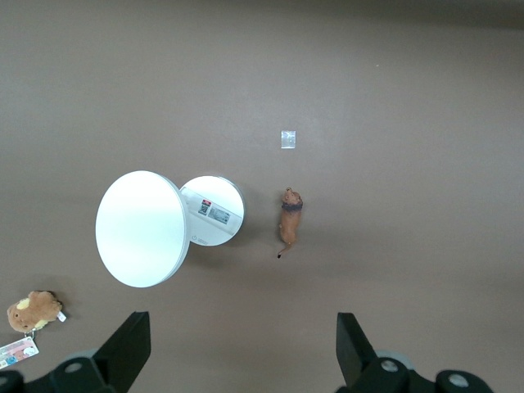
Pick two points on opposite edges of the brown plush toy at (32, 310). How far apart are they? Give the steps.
True span ≈ 5.7 cm
Endpoints: (25, 299), (43, 326)
Apparent span = √((43 − 25)² + (326 − 299)²) = 32 px
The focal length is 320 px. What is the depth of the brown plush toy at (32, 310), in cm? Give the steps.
Distance from the camera = focal length × true span / apparent span = 320 × 5.7 / 32 = 57.0 cm
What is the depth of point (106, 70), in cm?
53.4
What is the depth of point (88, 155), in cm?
54.9
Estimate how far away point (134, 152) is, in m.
0.548
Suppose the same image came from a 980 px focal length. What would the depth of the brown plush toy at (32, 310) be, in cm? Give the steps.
Distance from the camera = focal length × true span / apparent span = 980 × 5.7 / 32 = 174.6 cm
